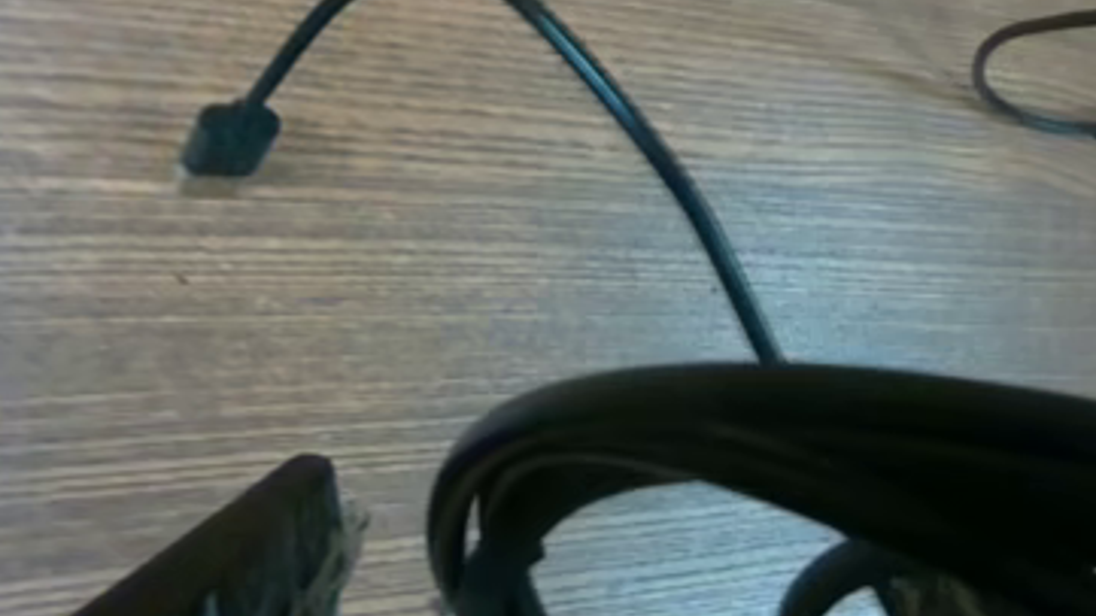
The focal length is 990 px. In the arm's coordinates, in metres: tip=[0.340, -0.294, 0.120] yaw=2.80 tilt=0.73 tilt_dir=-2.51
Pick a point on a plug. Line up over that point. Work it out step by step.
Plug: at (232, 135)
Going straight down, the gripper lands at: (355, 387)
Error right in the picture ≈ -0.028 m
Error up in the picture ≈ 0.052 m
Picture right, in the arm's axes = (cos(yaw), sin(yaw)) = (cos(2.80), sin(2.80)) = (-0.942, 0.335)
Picture up, in the arm's axes = (-sin(yaw), cos(yaw)) = (-0.335, -0.942)
Move = error right · picture right + error up · picture up = -0.028 · (-0.942, 0.335) + 0.052 · (-0.335, -0.942) = (0.009, -0.058) m
Goal = tip + move = (0.340, -0.294) + (0.009, -0.058) = (0.349, -0.352) m
Length of the move = √(0.009² + (-0.058)²) = 0.059 m
Lined up before the move (within 0.02 m)? 0.059 ≥ 0.02, so no
